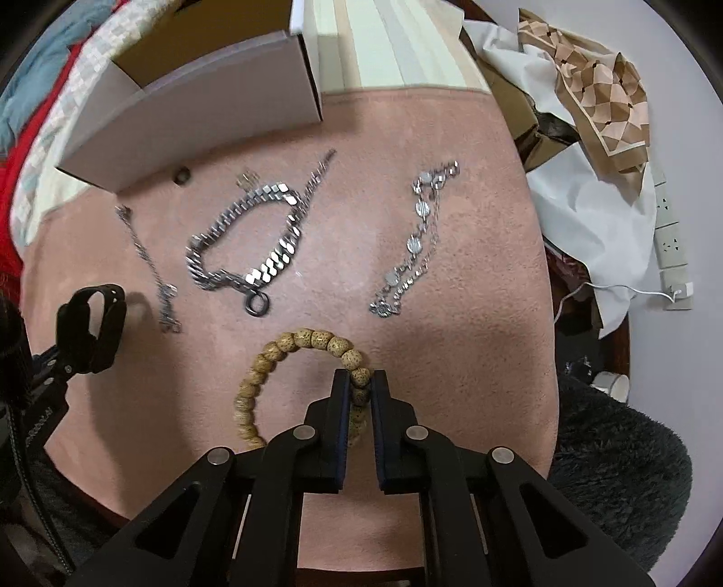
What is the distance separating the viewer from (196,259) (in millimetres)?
142

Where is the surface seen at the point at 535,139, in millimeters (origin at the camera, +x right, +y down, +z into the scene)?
(355, -339, 403)

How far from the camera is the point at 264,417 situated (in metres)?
0.137

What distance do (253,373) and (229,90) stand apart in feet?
0.492

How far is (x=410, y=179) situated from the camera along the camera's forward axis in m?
0.138

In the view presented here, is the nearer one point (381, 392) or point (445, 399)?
point (381, 392)

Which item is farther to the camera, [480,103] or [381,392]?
[480,103]

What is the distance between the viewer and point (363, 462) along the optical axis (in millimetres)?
134

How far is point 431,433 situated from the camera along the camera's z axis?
0.074 m

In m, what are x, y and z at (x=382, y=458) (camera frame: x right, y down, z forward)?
(0.006, 0.042, 0.070)

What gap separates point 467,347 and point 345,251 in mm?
79

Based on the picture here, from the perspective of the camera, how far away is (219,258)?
14.1cm

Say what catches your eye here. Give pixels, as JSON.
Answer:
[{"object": "wooden bead bracelet", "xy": [286, 342]}]

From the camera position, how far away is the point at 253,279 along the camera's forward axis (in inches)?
5.51

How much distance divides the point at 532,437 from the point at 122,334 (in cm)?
27.8

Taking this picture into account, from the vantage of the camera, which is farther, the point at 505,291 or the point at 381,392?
the point at 505,291

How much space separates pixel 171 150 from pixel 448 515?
8.69 inches

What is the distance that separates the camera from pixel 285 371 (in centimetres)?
13.7
